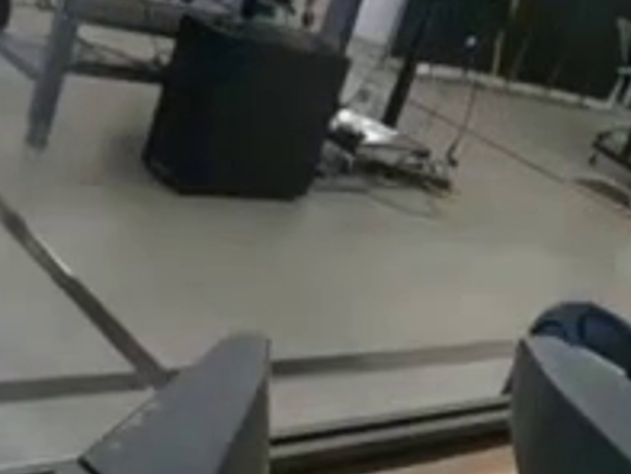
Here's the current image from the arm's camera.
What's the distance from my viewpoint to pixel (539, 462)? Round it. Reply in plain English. Looks like 0.1 meters.
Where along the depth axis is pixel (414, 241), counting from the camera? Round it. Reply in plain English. 3.7 meters, roughly.
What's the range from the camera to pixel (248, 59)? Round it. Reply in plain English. 3.4 meters.
